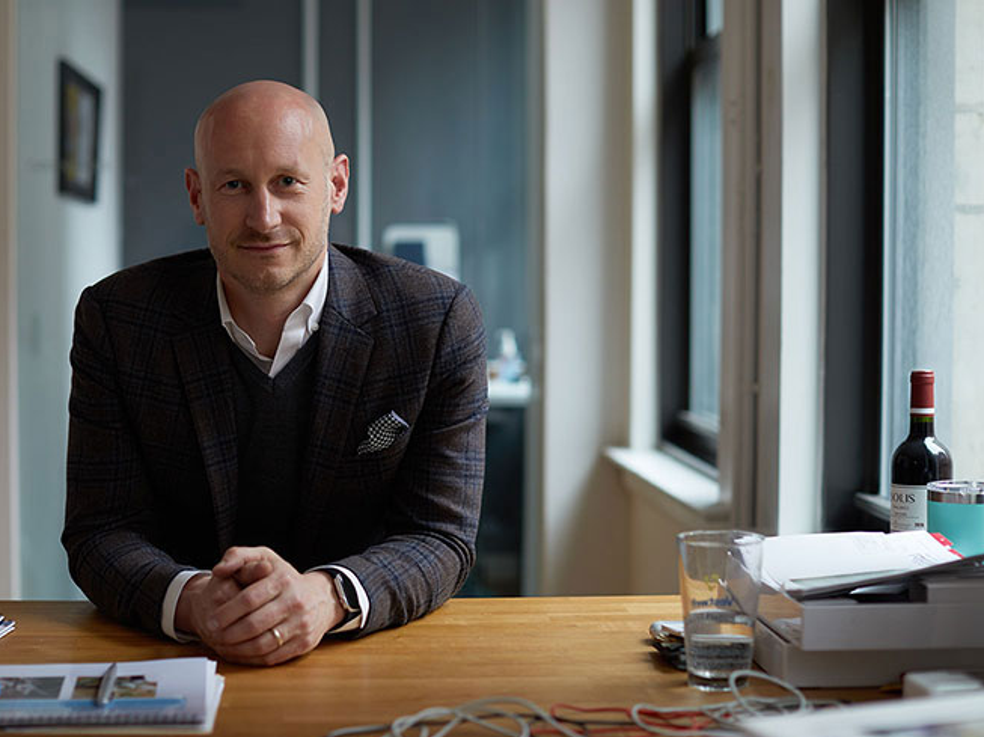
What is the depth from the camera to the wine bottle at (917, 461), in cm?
155.7
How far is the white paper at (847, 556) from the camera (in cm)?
132.7
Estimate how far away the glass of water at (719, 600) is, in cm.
121.8
